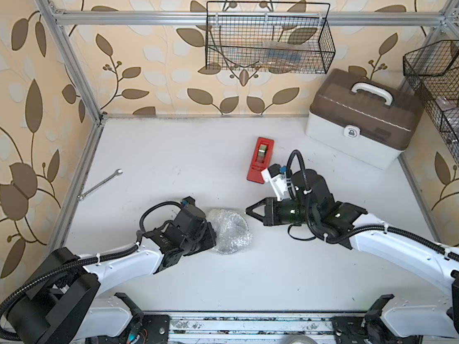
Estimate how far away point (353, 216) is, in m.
0.602
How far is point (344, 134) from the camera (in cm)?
100.7
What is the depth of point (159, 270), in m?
0.637
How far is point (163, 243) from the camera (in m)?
0.647
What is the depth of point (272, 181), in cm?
74.3
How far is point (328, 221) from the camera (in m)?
0.612
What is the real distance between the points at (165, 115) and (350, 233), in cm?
88.7
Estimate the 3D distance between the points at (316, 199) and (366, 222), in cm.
9.9
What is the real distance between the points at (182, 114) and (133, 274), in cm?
79.8
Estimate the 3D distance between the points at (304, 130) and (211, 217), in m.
0.517
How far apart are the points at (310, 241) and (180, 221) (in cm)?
29.4
